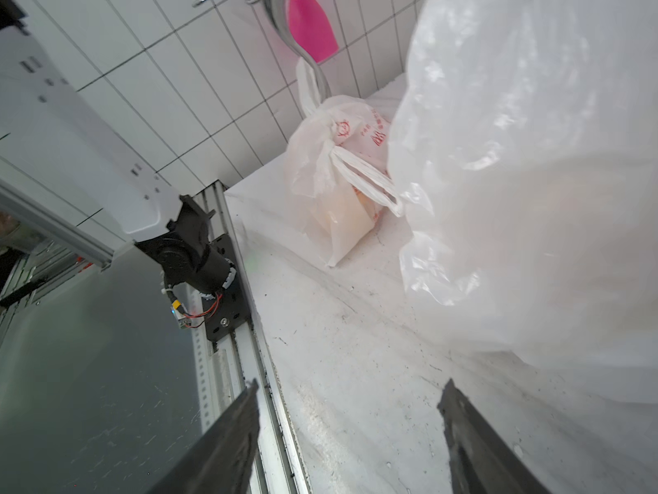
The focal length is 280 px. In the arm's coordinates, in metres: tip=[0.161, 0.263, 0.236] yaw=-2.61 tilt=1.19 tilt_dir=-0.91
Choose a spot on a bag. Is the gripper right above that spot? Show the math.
Bag: at (339, 182)
Going straight down, the gripper lands at: (424, 464)
Gap right in the picture ≈ -0.052 m
Gap up in the picture ≈ 0.260 m
Picture right, in the arm's axes = (cos(yaw), sin(yaw)) = (cos(-2.61), sin(-2.61)) = (-0.862, -0.507)
Picture up, in the arm's axes = (-sin(yaw), cos(yaw)) = (0.507, -0.862)
Move = gap right × picture right + gap up × picture up = -0.052 × (-0.862, -0.507) + 0.260 × (0.507, -0.862) = (0.177, -0.198) m
Goal = tip + move = (0.161, 0.263) + (0.177, -0.198) = (0.338, 0.065) m
Distance to move = √(0.177² + (-0.198)²) = 0.266 m
Lined up (within 0.02 m)? 0.266 ≥ 0.02, so no
